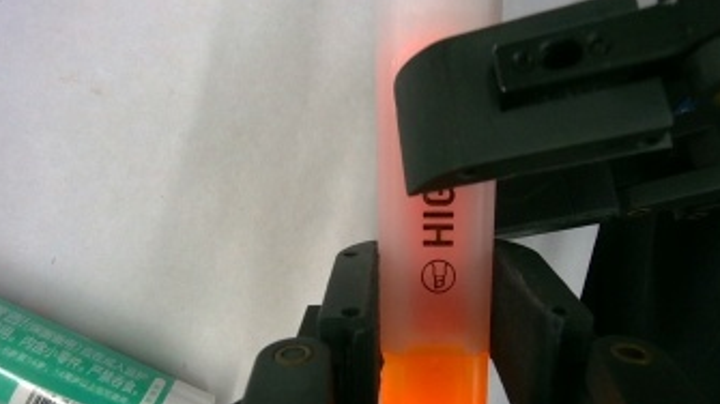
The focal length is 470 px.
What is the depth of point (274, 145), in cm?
15.6
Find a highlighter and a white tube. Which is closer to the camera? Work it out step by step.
Highlighter: pixel (435, 312), depth ≈ 8.2 cm
White tube: pixel (46, 366), depth ≈ 12.5 cm
Depths: 8.2 < 12.5
Answer: highlighter
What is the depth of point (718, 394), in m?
0.213
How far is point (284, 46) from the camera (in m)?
0.154
